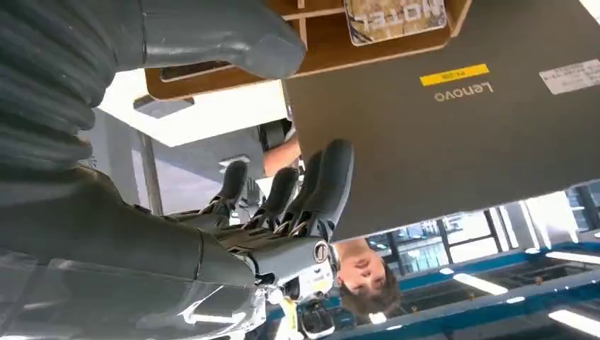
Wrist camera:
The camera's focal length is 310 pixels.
1. Guess how far pixel (x=525, y=179) is from the lens.
A: 24.3 centimetres
B: 10.8 centimetres
C: 36.4 centimetres
D: 16.2 centimetres
A
2. Find the distance between pixel (x=441, y=78) and pixel (x=471, y=64).
A: 6.2 centimetres
B: 3.3 centimetres
B
3. Say the depth of pixel (x=441, y=78).
A: 13.5 centimetres
B: 27.2 centimetres
B
4. What's the depth of pixel (x=471, y=64) in this frame?
A: 27.5 centimetres
B: 13.6 centimetres
C: 3.4 centimetres
D: 6.8 centimetres
A
